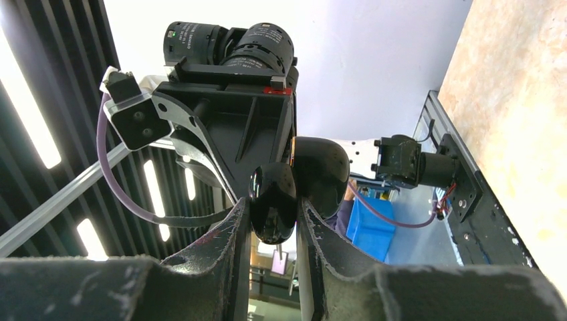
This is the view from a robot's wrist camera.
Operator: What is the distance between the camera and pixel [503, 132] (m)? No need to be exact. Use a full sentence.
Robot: Relative to the camera, pixel [503, 132] sits at a depth of 0.42 m.
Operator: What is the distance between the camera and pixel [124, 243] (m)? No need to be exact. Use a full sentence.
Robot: Relative to the camera, pixel [124, 243] sits at a depth of 2.93 m.
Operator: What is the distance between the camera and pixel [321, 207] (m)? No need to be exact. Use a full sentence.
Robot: Relative to the camera, pixel [321, 207] sits at a depth of 0.15 m.
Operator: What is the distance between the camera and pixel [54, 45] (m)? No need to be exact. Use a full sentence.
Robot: Relative to the camera, pixel [54, 45] sits at a depth of 1.86 m.
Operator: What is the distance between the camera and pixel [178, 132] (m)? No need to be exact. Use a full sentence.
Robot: Relative to the camera, pixel [178, 132] sits at a depth of 0.23 m.
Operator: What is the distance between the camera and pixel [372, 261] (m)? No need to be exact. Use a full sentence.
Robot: Relative to the camera, pixel [372, 261] sits at a depth of 0.07 m.
